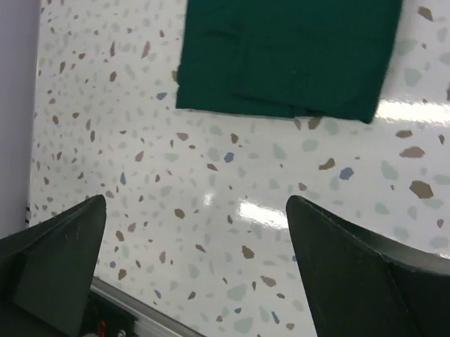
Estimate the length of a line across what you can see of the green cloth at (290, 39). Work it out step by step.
True span ≈ 24.1 cm
Endpoints: (184, 34), (392, 44)
Span in pixels = √((392 - 184)² + (44 - 34)²) = 208 px
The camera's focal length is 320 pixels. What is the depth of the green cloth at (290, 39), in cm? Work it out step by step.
Depth = focal length × true span / span in pixels = 320 × 24.1 / 208 = 37.1 cm
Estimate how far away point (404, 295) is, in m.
0.07
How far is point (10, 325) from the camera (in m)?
0.07
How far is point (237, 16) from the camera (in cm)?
36.9
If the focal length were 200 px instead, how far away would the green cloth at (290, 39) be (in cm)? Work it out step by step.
Depth = focal length × true span / span in pixels = 200 × 24.1 / 208 = 23.2 cm
